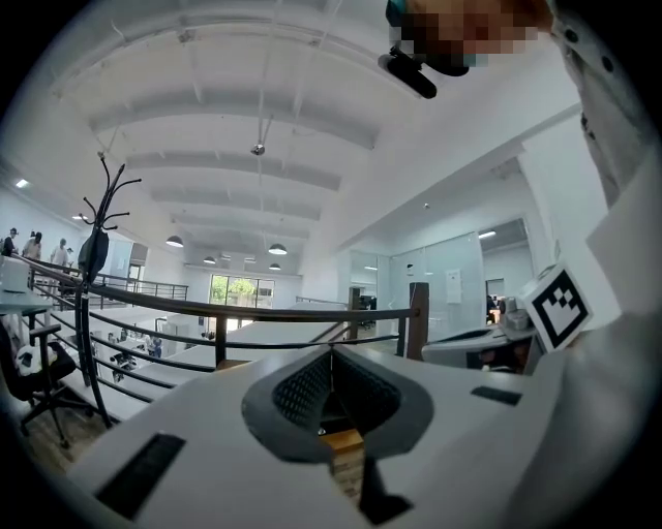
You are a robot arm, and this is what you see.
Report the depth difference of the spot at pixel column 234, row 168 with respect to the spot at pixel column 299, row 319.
~1.84 m

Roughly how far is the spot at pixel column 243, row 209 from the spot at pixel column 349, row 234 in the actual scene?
~3.71 m

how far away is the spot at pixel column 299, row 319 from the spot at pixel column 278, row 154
~3.34 m

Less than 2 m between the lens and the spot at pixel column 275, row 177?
No

